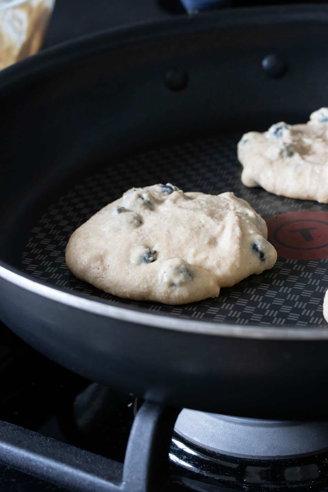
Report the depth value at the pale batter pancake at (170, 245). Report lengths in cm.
Maybe 39.9 cm.
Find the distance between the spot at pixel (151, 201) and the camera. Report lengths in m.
I'd say 0.422 m.
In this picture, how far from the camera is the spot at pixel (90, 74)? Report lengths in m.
Maybe 0.500 m.
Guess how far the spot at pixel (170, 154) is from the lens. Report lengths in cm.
Depth: 50.7 cm.
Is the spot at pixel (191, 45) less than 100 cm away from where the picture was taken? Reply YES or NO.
YES
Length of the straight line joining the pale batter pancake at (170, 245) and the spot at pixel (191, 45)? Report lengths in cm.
About 16.8 cm, straight-line.
